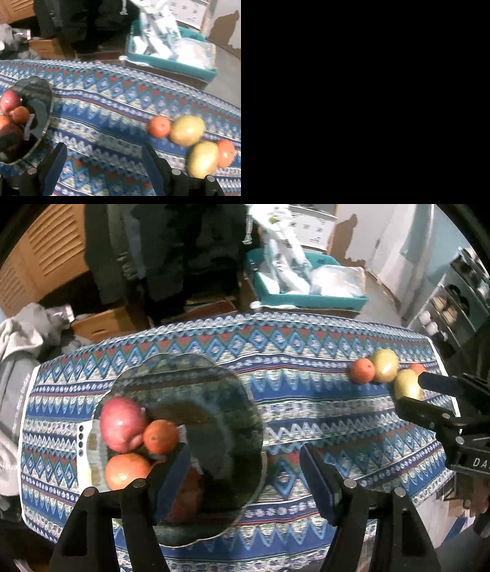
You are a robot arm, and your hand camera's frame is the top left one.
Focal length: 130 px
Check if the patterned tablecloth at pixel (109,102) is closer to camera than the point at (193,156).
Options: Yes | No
No
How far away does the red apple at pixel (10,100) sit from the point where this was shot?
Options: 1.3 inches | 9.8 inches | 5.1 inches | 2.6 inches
9.8 inches
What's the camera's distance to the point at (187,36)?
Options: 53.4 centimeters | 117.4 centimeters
53.4 centimeters
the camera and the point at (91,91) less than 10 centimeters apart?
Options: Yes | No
No
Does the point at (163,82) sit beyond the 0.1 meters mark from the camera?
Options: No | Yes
Yes
